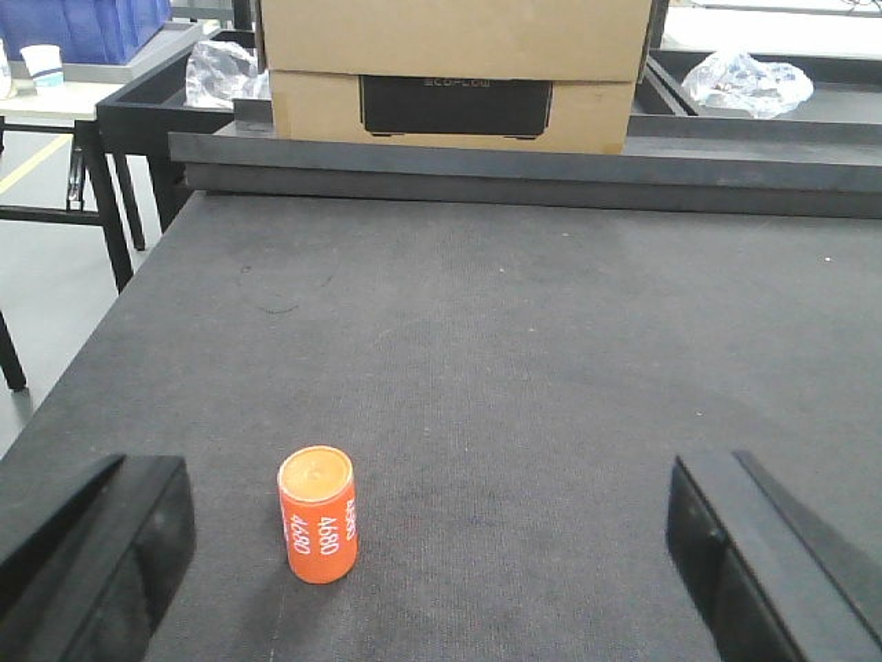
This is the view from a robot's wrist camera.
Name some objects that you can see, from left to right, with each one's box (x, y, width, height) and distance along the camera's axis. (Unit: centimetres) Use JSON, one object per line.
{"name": "white paper cup", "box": [21, 44, 42, 50], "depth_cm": 134.2}
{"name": "black tray", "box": [96, 30, 159, 127], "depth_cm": 124.3}
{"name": "clear plastic bag", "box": [186, 41, 84, 68], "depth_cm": 135.0}
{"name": "cardboard box", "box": [260, 0, 392, 83], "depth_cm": 82.5}
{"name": "cardboard box", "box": [270, 72, 364, 81], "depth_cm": 88.2}
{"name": "clear plastic bag", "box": [684, 51, 130, 68], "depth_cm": 157.0}

